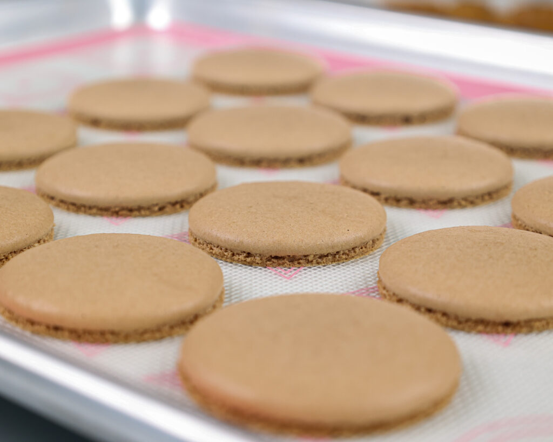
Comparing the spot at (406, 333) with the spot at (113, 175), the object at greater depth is the spot at (113, 175).
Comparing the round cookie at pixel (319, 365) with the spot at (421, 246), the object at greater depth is the spot at (421, 246).
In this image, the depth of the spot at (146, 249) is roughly 21.4 centimeters.
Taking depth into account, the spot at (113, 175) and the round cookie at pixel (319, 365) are 9.2 centimeters apart.
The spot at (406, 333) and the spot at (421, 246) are 3.4 centimeters apart.
